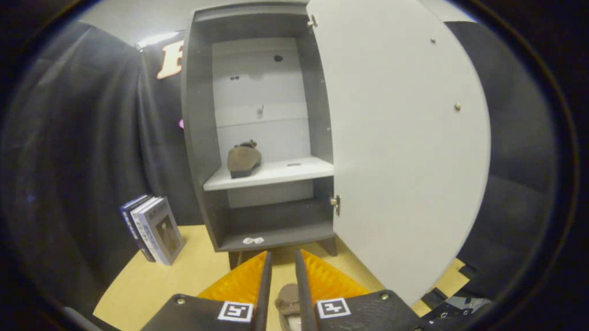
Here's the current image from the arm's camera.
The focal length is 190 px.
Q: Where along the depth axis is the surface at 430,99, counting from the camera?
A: about 17.4 centimeters
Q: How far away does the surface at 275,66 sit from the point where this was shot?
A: about 64.3 centimeters
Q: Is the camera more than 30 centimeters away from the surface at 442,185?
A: no
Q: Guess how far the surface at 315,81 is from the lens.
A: about 54.2 centimeters
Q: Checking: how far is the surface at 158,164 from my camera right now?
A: about 73.0 centimeters
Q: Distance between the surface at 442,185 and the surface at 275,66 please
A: about 70.5 centimeters
